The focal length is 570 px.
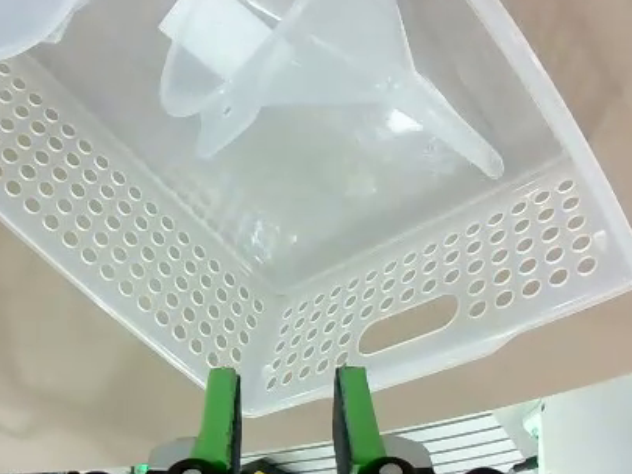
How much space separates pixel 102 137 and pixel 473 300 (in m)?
0.200

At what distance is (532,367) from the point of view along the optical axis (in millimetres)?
332

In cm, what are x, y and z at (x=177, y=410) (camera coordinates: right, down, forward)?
(-11.7, 14.8, 45.6)

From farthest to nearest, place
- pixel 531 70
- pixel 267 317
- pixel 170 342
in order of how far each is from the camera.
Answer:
pixel 267 317 → pixel 170 342 → pixel 531 70

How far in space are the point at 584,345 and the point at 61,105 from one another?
1.065ft

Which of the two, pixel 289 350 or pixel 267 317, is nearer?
pixel 289 350

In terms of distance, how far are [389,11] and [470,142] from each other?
2.74 inches

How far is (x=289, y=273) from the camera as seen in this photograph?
1.060 ft

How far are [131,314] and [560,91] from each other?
220mm

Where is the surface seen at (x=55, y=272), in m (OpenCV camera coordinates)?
(-0.184, 0.024, 0.371)

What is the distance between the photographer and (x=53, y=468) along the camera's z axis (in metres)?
0.649

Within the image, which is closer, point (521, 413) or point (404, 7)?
point (404, 7)

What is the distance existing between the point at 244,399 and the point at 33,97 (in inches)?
7.53

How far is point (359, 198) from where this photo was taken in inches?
11.06

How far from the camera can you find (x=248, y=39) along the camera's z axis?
237 mm

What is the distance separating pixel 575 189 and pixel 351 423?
0.535ft

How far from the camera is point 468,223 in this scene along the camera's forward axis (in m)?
0.267

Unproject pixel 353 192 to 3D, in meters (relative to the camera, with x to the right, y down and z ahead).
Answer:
(0.019, -0.022, 0.279)

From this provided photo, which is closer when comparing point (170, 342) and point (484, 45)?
point (484, 45)

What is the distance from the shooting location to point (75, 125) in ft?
0.886

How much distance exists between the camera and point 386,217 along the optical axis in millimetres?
284

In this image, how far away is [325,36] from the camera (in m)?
0.231

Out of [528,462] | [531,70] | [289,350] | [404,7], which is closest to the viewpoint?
[531,70]
